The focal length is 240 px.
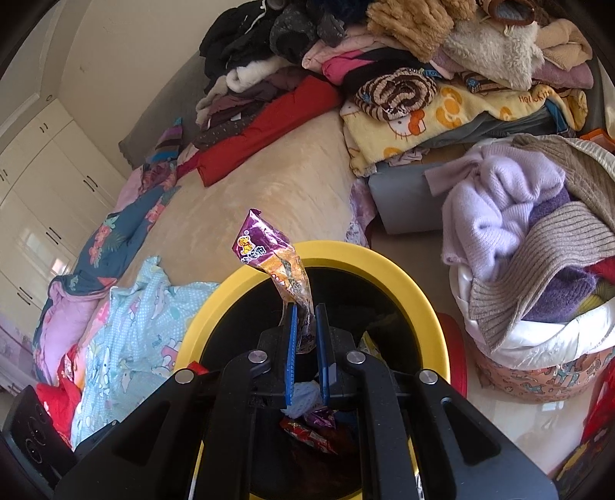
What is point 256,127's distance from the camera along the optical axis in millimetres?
613

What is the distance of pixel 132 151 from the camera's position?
1.608m

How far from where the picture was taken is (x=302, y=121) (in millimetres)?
584

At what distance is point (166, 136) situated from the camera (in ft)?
4.149

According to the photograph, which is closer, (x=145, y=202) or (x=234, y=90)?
(x=234, y=90)

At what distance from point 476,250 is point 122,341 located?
0.690m

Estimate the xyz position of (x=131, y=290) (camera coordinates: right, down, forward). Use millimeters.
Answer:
(-466, 101, 496)

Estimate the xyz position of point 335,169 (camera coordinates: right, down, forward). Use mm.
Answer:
(75, -214, 577)

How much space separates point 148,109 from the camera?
129.1 cm

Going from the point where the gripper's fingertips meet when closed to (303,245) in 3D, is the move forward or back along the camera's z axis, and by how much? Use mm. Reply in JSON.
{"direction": "forward", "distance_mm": 109}

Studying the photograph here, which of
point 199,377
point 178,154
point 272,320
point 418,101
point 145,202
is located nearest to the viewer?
point 199,377

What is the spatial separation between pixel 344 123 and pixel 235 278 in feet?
1.877

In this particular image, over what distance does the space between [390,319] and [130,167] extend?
123.94 inches

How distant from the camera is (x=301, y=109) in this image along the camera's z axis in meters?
0.560

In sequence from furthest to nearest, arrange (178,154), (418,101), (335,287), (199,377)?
(178,154)
(418,101)
(335,287)
(199,377)

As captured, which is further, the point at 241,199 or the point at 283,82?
the point at 283,82

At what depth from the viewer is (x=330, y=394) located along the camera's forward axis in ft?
0.214

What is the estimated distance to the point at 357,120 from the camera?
1.771 ft

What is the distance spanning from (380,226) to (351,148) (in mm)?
273

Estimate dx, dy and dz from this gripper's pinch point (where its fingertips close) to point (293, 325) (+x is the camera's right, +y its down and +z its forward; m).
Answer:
(-0.007, -0.004, -0.028)

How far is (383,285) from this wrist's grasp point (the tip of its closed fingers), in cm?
7.6

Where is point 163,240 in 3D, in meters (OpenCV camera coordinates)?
(-0.458, -0.039, 0.657)

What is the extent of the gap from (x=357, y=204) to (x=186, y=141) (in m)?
1.358

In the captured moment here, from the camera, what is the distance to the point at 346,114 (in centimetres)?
56.8

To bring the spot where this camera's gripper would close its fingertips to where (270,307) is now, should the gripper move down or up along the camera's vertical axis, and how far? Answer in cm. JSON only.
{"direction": "down", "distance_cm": 2.8}

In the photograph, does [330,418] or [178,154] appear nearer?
[330,418]

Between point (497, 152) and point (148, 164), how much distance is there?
1.858m
